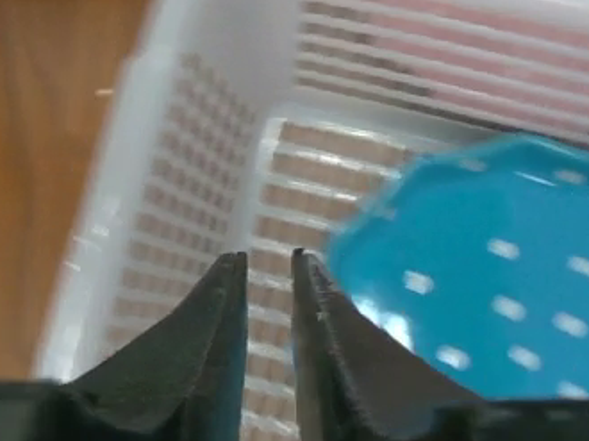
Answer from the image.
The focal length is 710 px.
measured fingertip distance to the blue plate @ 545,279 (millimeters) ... 207
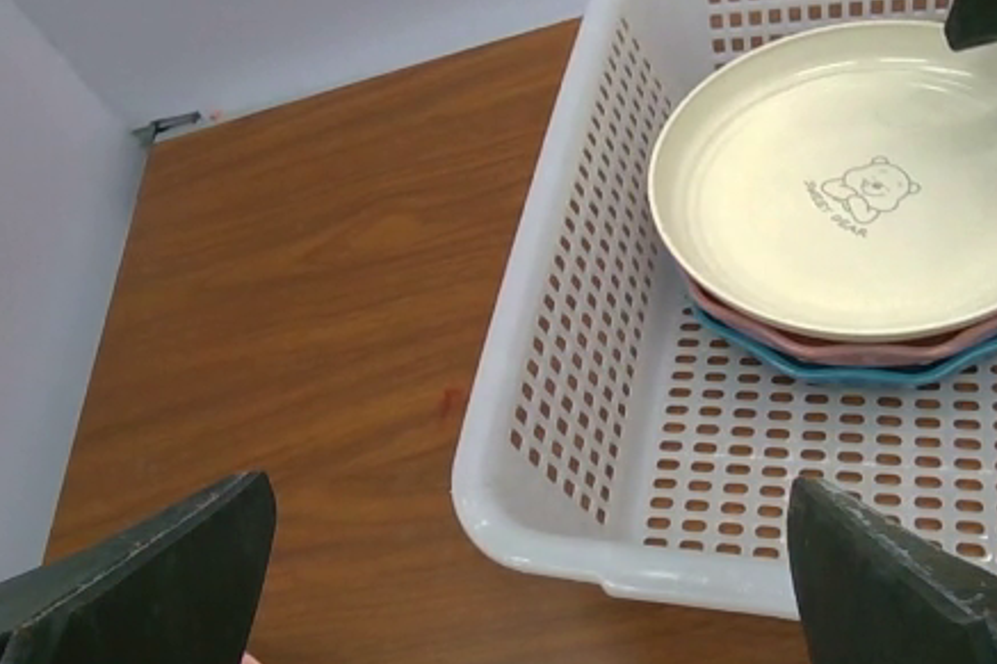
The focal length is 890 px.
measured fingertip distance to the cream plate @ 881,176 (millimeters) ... 326
